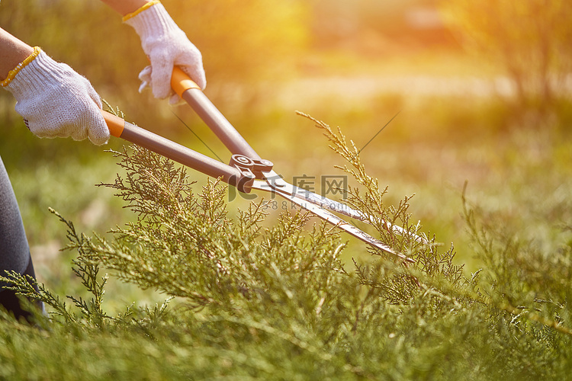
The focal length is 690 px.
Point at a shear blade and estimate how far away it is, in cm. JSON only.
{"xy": [330, 219], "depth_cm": 93.3}
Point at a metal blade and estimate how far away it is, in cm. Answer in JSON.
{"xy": [331, 204], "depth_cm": 99.5}
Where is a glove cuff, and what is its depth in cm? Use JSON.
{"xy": [34, 76], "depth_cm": 98.7}
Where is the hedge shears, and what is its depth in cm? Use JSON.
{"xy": [242, 163], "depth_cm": 103.8}
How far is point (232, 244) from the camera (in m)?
0.86
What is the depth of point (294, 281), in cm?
77.8
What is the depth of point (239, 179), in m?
1.00
